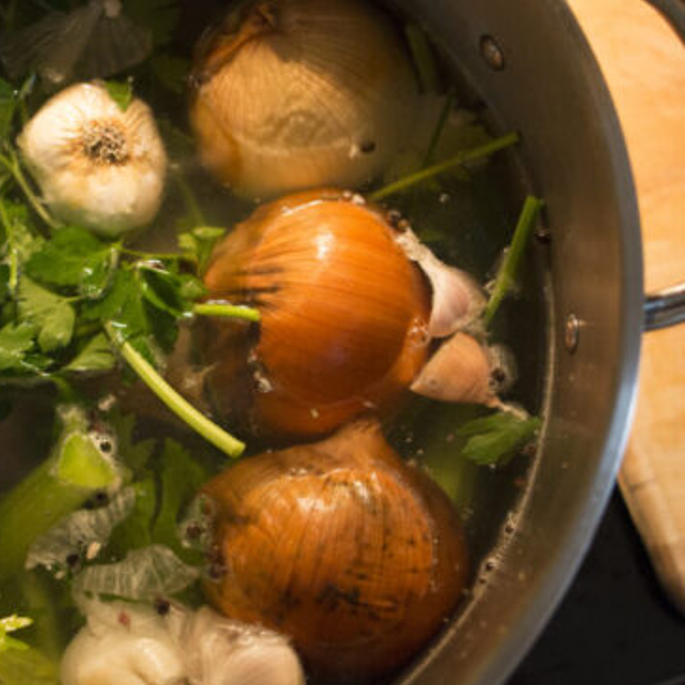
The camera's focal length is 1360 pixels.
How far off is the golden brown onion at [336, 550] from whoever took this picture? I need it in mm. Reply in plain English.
Along the camera's viewing axis, the golden brown onion at [336, 550] is 388 millimetres out.
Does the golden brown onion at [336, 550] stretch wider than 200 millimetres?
No
